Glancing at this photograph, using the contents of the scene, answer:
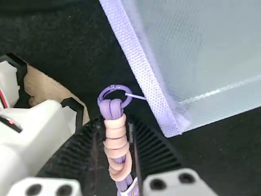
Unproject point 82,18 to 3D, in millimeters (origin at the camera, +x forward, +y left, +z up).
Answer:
(121, 33, 52)

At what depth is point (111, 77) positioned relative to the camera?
13.6 cm

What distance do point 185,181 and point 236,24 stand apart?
94 millimetres

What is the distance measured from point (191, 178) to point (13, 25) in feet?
0.490

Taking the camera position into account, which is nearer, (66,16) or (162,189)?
(162,189)

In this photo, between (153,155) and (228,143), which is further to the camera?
(228,143)

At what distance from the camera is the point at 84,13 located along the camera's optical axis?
0.120m

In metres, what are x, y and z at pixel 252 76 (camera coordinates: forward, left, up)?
(0.121, -0.079, 0.014)

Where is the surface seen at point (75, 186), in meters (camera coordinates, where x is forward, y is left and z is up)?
(0.073, 0.023, -0.035)

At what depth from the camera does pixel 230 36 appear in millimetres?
113

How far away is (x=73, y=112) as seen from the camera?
147 mm

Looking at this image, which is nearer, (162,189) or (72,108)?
(162,189)

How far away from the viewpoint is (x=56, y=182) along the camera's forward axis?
7.5 cm

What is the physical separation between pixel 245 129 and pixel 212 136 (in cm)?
2.4

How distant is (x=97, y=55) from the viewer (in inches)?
5.12

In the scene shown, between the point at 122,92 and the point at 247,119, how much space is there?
94 mm

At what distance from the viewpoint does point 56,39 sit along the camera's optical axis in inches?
5.11

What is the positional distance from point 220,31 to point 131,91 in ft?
0.227

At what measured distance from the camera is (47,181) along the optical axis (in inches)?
2.95

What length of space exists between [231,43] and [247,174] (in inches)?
4.39

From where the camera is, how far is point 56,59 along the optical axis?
136mm
